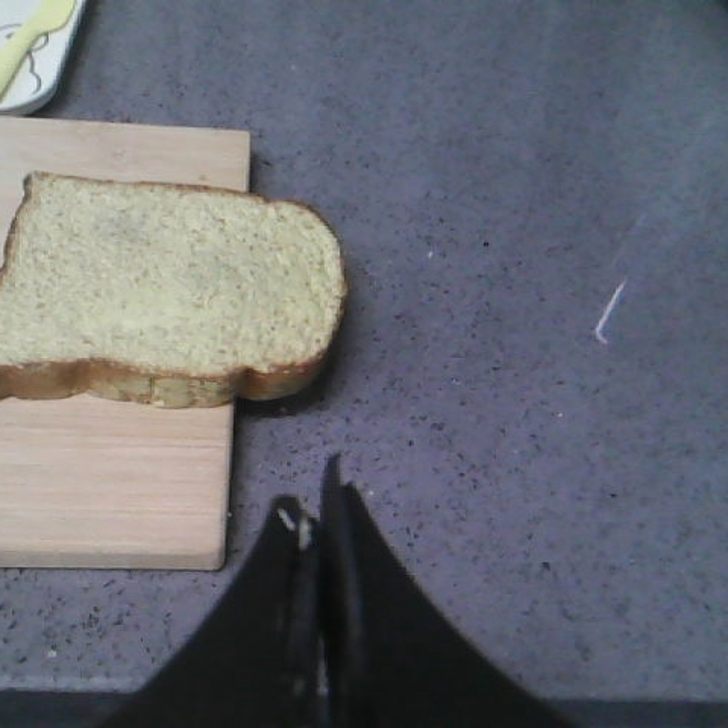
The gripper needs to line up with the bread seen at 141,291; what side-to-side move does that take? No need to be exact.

7 centimetres left

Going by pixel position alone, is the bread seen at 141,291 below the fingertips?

no

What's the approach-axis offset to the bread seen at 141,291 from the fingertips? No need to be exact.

around 19 centimetres

